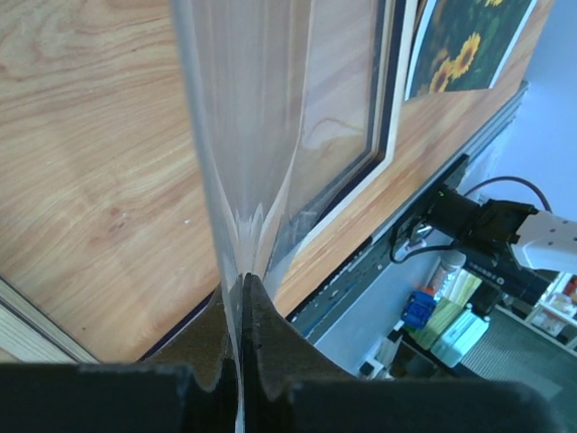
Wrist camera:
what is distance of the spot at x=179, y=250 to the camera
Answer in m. approximately 0.287 metres
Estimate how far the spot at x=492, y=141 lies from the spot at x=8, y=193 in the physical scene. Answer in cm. approximately 80.7 centimetres
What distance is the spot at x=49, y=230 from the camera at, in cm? approximately 20.1 centimetres
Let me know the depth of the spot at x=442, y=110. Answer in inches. approximately 21.2 inches
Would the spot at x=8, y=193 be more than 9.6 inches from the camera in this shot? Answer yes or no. no
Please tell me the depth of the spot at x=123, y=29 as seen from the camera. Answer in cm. approximately 18.2 centimetres
